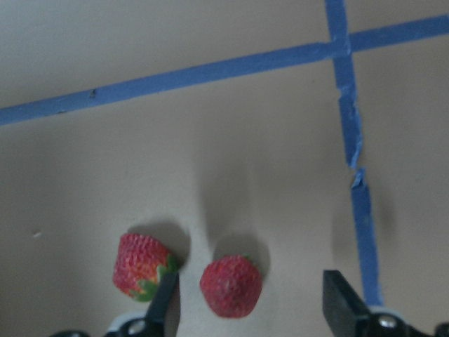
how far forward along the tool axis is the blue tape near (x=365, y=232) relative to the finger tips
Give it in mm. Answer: 14
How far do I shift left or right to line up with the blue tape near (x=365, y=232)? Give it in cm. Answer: right: 6.1
